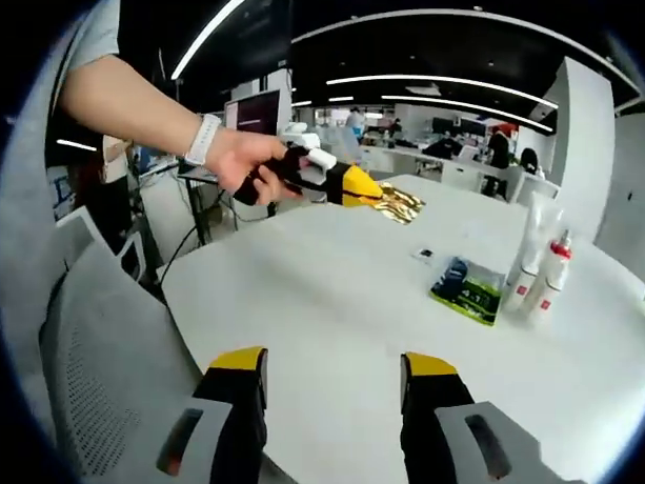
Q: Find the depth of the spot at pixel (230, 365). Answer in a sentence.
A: From the lens, the spot at pixel (230, 365) is about 8.1 centimeters away.
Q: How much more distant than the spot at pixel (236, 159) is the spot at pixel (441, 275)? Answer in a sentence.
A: The depth gap between the spot at pixel (236, 159) and the farther spot at pixel (441, 275) is 9.8 centimeters.
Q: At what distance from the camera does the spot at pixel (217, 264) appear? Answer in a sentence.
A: Seen from the camera, the spot at pixel (217, 264) lies at a depth of 38.7 centimeters.
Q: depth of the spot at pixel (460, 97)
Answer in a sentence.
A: The range from the camera to the spot at pixel (460, 97) is 389.3 centimeters.
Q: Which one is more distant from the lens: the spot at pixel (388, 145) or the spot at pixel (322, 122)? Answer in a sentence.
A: Comparing the spot at pixel (388, 145) with the spot at pixel (322, 122), the object at greater depth is the spot at pixel (322, 122).
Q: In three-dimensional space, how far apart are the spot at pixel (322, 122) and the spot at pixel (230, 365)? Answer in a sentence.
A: Between the spot at pixel (322, 122) and the spot at pixel (230, 365), the distance is 574.1 centimeters.
